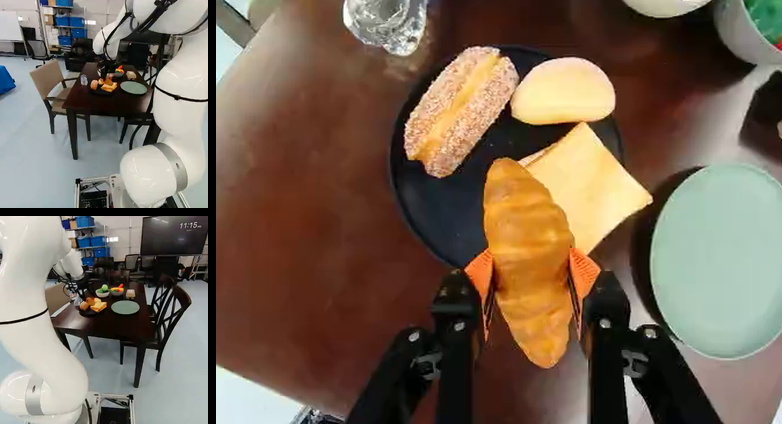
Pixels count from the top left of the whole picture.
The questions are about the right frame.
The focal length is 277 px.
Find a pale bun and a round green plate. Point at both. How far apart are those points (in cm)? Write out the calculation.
Pale bun: pixel (564, 93), depth ≈ 26.9 cm
Round green plate: pixel (727, 260), depth ≈ 36.6 cm
Difference across the image ≈ 29.3 cm
Depth difference = 36.6 − 26.9 = 9.7 cm
Straight-line distance = √(difference across the image² + depth difference²) = √(29.3² + 9.7²) = 30.9 cm
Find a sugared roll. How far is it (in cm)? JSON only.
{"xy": [461, 111], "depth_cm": 24.0}
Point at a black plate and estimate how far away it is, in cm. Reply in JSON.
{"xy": [425, 207], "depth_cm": 28.0}
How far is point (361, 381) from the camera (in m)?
0.270
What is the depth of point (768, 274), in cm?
37.9
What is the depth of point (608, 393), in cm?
9.6
